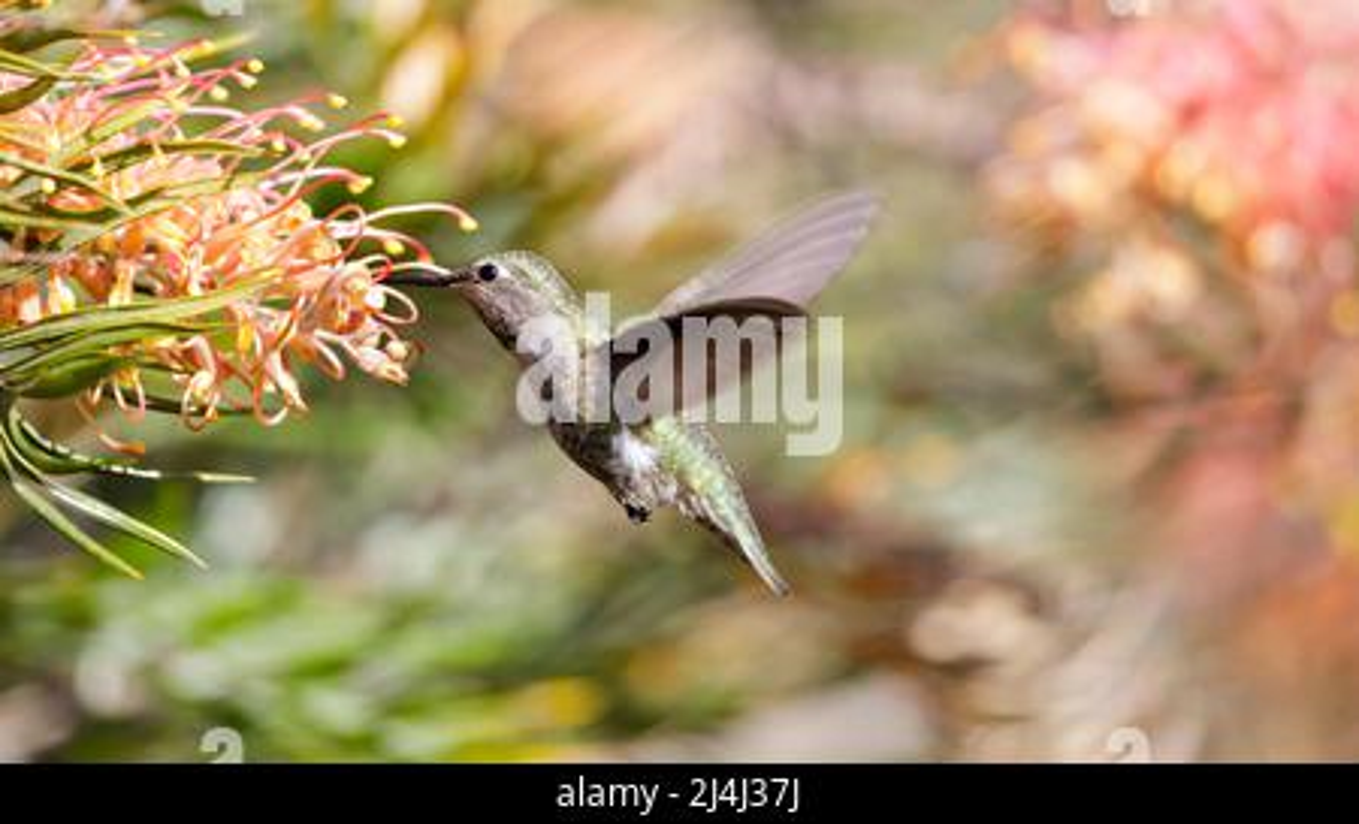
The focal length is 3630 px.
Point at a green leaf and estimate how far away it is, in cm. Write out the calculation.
Pixel: (122, 523)
Opposite edges: (46, 484), (206, 565)
Span in pixels = sqrt((206 - 46)^2 + (565 - 484)^2) = 179 px
Real span ≈ 3.0 cm
Depth = focal length * real span / span in pixels = 3630 * 3.0 / 179 = 60.8 cm
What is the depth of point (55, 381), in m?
0.622
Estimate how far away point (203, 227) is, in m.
0.667
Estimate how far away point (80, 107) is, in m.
0.655
